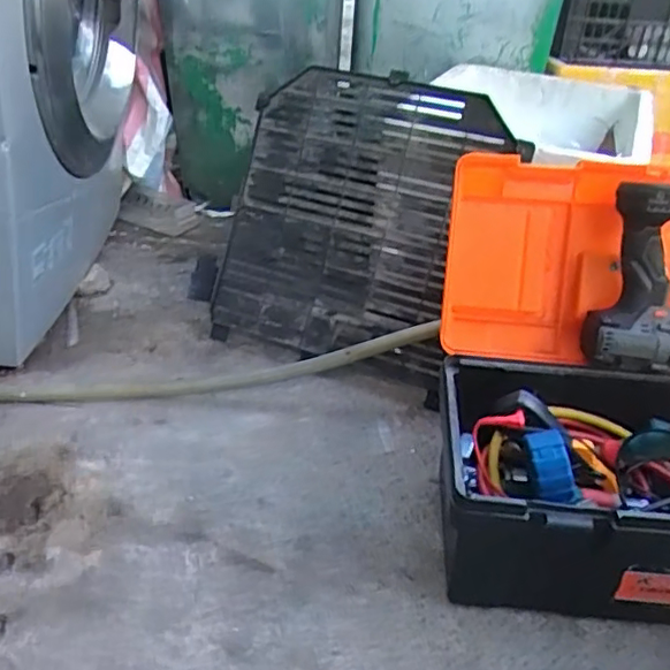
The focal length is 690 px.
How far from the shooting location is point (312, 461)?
86.9 cm

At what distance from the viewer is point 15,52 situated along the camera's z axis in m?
0.809

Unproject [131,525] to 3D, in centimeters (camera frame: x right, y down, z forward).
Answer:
(-22.3, 20.9, 75.8)

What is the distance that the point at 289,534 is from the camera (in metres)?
0.764

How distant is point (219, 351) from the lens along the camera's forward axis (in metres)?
1.057

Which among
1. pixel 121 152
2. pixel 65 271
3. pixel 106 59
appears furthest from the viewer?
pixel 121 152

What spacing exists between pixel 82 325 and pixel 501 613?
0.768 metres

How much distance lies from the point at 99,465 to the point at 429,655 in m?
0.440

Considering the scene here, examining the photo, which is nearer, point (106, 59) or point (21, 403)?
point (21, 403)

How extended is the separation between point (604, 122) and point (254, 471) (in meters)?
1.032

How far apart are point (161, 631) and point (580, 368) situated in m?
0.525

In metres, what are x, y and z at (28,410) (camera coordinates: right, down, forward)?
(-0.401, 0.098, 0.902)

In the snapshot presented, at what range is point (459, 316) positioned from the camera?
2.744 ft

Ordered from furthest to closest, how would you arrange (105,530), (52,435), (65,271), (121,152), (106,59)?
(121,152)
(106,59)
(65,271)
(52,435)
(105,530)

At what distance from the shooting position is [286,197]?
109.8 centimetres

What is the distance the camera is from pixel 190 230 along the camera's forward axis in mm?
1433

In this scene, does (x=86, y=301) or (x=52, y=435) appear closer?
(x=52, y=435)

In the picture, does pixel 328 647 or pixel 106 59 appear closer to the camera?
pixel 328 647

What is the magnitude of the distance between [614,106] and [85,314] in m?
1.098

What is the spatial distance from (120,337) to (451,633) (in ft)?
2.148

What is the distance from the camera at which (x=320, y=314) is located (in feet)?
3.441

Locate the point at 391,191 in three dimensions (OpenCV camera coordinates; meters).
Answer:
(0.085, -0.215, 1.036)

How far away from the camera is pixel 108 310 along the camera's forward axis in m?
1.145
